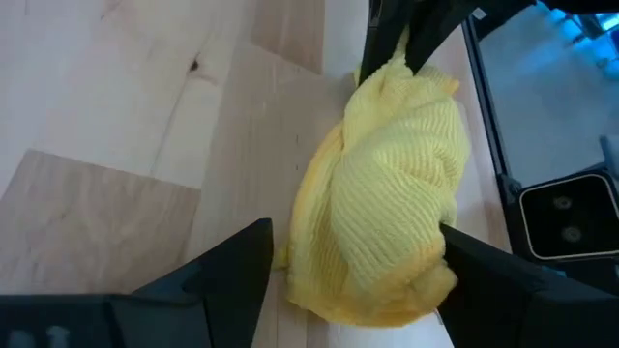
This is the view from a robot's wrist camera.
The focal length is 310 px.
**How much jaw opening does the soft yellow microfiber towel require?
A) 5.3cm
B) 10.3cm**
A

